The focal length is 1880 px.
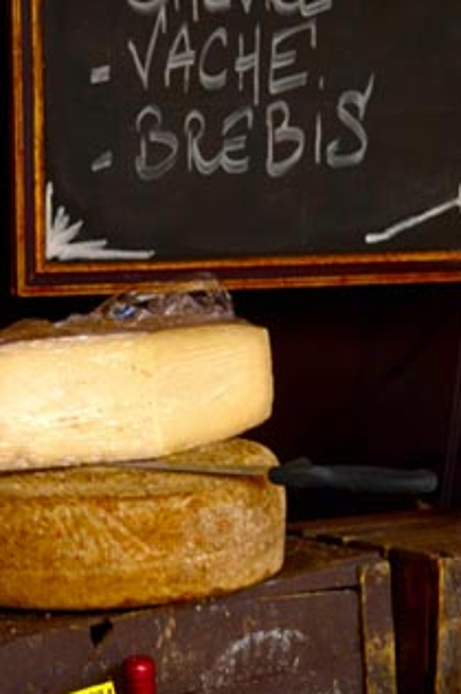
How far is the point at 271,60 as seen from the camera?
3.07 meters

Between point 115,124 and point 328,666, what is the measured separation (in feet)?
3.09

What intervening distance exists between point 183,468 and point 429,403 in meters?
1.27

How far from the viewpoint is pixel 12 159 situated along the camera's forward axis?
2.81 m

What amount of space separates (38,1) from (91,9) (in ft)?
0.32

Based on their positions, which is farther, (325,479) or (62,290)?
(62,290)

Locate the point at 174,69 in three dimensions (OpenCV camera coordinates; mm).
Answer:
(-87, -436, 2970)

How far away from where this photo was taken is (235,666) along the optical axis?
2340 mm

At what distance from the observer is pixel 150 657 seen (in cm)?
225

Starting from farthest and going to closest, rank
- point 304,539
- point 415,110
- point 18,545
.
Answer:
point 415,110 → point 304,539 → point 18,545

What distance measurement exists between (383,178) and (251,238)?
29cm

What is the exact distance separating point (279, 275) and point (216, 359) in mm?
732

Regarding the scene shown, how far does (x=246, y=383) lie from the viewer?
7.92 feet

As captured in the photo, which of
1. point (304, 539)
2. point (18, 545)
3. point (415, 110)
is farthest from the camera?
point (415, 110)

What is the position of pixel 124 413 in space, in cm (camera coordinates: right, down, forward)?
(-13, 8, 228)

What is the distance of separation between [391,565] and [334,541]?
0.10 meters

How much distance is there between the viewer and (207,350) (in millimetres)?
2354

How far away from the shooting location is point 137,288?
9.40 feet

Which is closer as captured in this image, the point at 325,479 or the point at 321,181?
the point at 325,479

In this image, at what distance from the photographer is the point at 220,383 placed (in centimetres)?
238

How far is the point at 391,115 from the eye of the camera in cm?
321

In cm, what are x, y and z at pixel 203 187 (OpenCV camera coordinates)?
(-4, -25, 300)
